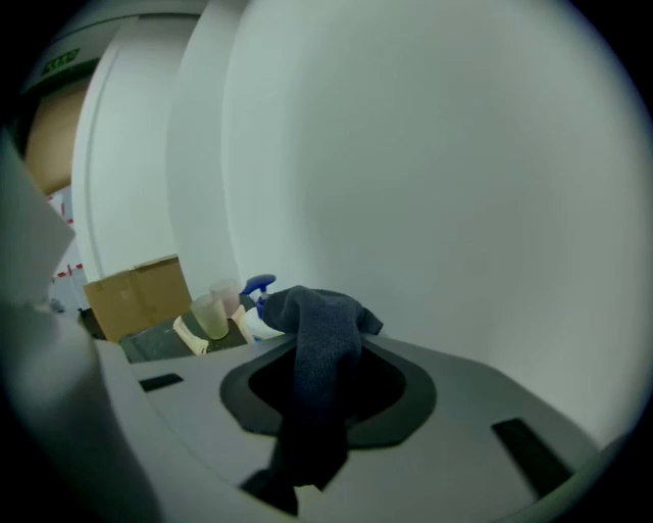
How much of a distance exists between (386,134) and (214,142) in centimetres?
62.0

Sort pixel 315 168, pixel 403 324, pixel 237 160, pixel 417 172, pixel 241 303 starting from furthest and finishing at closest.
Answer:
pixel 241 303, pixel 237 160, pixel 315 168, pixel 403 324, pixel 417 172

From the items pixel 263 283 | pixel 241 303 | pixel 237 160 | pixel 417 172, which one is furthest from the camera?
pixel 241 303

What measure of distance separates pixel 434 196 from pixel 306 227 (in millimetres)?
135

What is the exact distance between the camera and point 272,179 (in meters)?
0.21

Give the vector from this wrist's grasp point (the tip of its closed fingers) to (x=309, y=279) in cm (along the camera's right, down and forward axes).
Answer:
(-1.8, -2.2, 9.9)

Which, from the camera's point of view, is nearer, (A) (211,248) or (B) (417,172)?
(B) (417,172)

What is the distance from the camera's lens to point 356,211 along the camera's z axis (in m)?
0.12

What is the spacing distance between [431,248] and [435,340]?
74 millimetres

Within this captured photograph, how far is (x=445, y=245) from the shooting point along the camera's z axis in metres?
0.08

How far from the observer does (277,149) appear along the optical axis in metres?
0.18

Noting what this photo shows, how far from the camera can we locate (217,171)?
432 millimetres

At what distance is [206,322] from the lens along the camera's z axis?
0.944 feet

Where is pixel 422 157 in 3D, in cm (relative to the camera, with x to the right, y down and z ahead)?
(5.8, -6.1, 7.6)

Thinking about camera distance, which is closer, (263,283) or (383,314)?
(383,314)

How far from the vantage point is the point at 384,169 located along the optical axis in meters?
0.10

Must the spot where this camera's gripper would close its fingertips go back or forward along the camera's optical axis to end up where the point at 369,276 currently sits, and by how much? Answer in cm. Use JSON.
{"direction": "forward", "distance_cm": 2.5}

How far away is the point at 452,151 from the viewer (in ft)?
0.21

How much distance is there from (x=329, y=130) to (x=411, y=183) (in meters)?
0.09

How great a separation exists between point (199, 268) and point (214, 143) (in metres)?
0.45

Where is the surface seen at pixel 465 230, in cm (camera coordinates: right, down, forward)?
(7.9, -1.5, 7.1)

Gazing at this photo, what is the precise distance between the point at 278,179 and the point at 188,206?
0.44m

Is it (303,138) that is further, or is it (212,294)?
(212,294)

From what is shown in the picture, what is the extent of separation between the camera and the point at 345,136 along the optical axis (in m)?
0.11

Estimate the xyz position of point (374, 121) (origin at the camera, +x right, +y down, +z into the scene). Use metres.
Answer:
(0.034, -0.099, 0.089)

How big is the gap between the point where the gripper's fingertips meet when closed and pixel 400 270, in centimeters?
7.5

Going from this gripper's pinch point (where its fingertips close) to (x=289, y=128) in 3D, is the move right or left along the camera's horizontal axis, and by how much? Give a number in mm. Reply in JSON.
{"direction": "left", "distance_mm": 41}
